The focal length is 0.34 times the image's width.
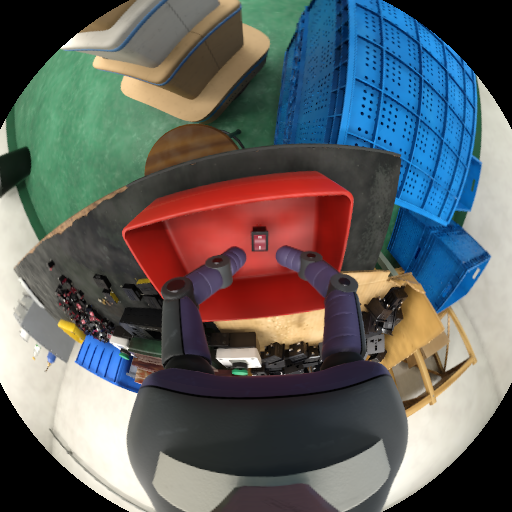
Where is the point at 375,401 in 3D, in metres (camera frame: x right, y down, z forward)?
(0.029, 0.035, 0.023)

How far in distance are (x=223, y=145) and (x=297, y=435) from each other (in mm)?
463

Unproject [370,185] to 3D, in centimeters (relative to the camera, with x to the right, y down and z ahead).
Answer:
(11.6, -7.1, 13.7)

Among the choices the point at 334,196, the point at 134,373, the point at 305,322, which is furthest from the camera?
the point at 134,373

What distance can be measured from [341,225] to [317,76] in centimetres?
35.7

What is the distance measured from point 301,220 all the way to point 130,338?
417 millimetres

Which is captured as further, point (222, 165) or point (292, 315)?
point (292, 315)

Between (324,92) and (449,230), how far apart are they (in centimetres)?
126.7

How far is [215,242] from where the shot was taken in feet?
0.572

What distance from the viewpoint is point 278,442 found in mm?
18

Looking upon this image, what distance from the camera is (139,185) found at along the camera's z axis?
0.132 metres

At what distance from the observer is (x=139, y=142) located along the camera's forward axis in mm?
640

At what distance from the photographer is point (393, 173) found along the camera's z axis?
0.126m

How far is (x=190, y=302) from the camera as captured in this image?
79 mm

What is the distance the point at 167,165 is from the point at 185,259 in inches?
13.66

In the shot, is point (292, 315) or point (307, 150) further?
point (292, 315)

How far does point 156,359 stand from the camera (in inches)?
10.21

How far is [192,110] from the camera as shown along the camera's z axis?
0.453 metres

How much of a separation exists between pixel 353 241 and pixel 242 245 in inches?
5.10

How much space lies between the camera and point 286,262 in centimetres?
12.5

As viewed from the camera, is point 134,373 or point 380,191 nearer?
point 380,191

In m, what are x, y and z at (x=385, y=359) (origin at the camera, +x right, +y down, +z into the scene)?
(0.342, 0.273, 0.304)

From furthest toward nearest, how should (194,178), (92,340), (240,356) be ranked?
1. (92,340)
2. (240,356)
3. (194,178)
